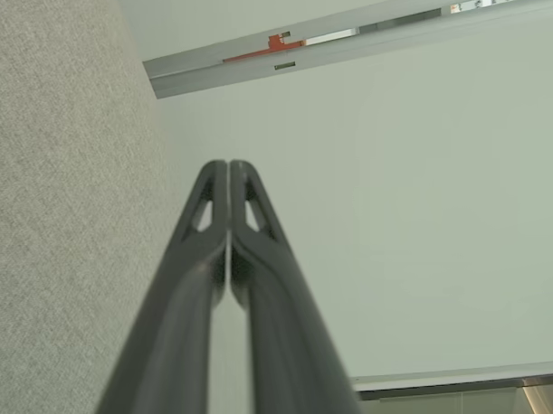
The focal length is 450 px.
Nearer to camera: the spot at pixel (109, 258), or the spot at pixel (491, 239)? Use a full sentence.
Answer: The spot at pixel (109, 258) and the spot at pixel (491, 239) differ in depth, and the closer of them is the spot at pixel (109, 258).
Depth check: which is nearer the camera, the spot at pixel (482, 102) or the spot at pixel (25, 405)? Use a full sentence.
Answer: Of the spot at pixel (482, 102) and the spot at pixel (25, 405), the shallower in depth is the spot at pixel (25, 405).
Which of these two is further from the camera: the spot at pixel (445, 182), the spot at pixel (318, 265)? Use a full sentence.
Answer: Comparing the spot at pixel (445, 182) with the spot at pixel (318, 265), the object at greater depth is the spot at pixel (318, 265).
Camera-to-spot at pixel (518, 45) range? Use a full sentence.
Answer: The distance between the camera and the spot at pixel (518, 45) comes out to 719 mm.
